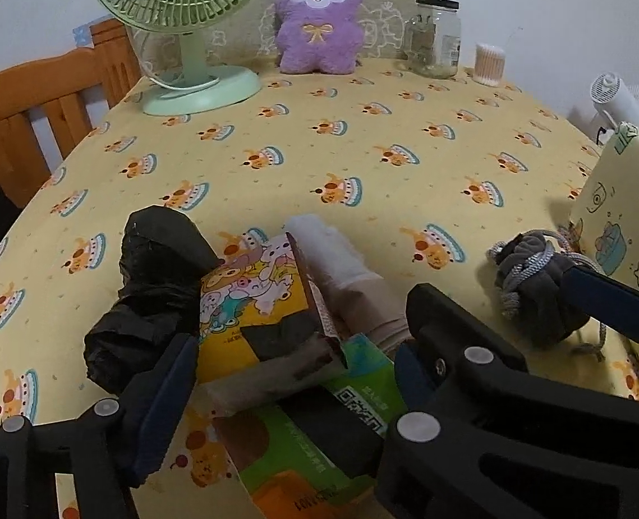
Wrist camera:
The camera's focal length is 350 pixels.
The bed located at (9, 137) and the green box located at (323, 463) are 89 cm apart.
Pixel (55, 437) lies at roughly 6 cm from the camera.
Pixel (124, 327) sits 13 cm from the camera.
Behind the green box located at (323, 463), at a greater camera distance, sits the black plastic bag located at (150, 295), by 5 cm.
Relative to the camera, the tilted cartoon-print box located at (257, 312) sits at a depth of 13 cm.
